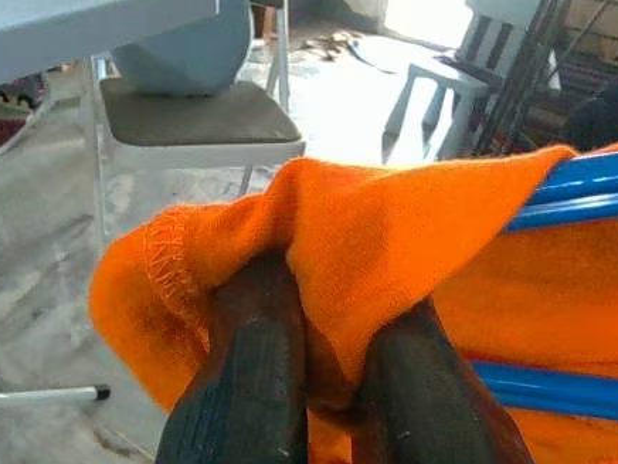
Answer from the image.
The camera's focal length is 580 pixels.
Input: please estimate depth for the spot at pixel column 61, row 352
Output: Somewhere near 106.1 cm.
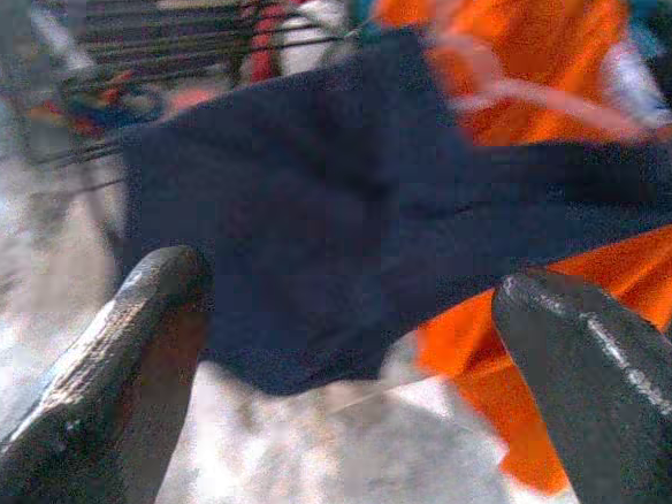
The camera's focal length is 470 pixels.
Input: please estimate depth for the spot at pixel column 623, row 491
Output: Somewhere near 6.7 cm.
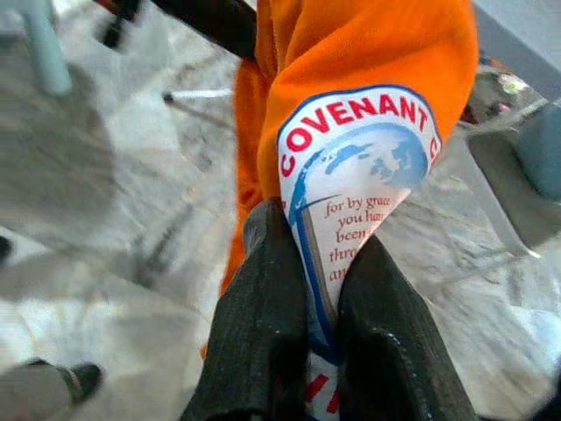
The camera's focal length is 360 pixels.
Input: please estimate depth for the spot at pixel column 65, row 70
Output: Somewhere near 90.9 cm.
